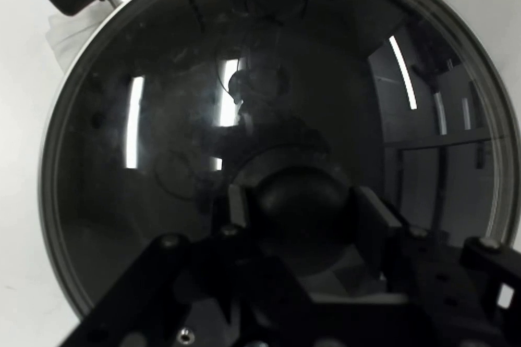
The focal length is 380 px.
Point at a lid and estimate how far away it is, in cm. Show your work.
Pixel: (236, 73)
Edges: (41, 161), (500, 81)
Size in pixels = √((500 − 41)² + (161 − 81)²) = 466 px
True size ≈ 24.1 cm
Distance from the camera = focal length × true size / size in pixels = 380 × 24.1 / 466 = 19.7 cm
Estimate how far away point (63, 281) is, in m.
0.21
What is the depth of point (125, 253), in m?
0.22
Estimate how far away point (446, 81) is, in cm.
20.1
